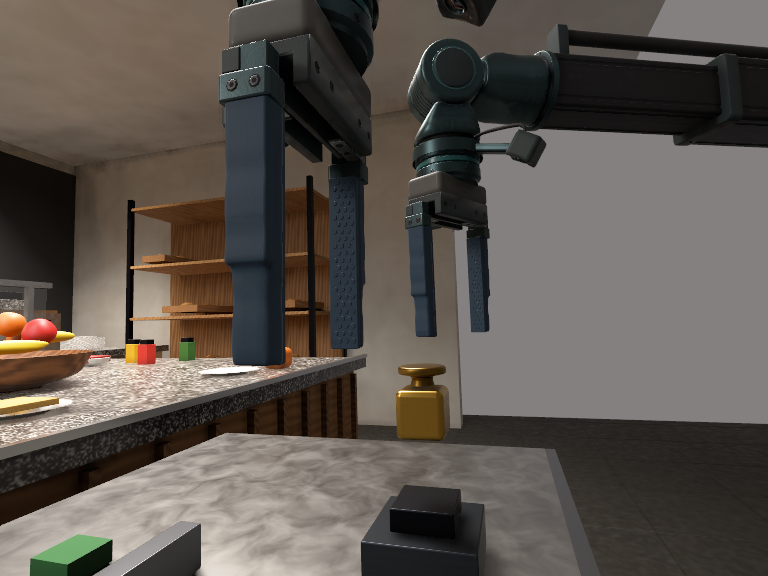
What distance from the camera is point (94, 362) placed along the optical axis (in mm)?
2503

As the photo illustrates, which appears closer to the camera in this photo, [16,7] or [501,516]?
[501,516]

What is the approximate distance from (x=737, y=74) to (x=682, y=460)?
3.715 metres

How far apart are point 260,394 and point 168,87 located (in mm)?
3964

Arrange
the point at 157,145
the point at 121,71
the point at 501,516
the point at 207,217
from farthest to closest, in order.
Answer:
the point at 157,145, the point at 207,217, the point at 121,71, the point at 501,516

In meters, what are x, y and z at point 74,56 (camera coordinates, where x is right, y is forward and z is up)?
(-2.686, 3.689, 2.009)

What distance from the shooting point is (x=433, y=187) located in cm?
38.5

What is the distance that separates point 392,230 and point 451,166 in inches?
172.34

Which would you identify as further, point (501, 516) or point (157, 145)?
point (157, 145)

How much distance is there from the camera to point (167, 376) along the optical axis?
1911 millimetres

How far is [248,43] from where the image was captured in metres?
0.160

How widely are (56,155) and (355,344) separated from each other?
23.934 feet

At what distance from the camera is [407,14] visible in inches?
130.17

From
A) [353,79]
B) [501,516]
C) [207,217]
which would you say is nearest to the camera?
[353,79]

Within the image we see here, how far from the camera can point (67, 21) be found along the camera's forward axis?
128.70 inches

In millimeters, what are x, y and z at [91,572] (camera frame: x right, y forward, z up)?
(-334, 486, -325)

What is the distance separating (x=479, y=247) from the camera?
0.444 m

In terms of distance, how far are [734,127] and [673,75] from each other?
0.097 meters

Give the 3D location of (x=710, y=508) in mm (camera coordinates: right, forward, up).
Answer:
(1873, 2438, -1265)

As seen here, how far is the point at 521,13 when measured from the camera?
10.937 feet

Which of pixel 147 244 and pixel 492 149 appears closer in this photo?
pixel 492 149

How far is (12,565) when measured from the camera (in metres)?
0.508

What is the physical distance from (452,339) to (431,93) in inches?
165.10
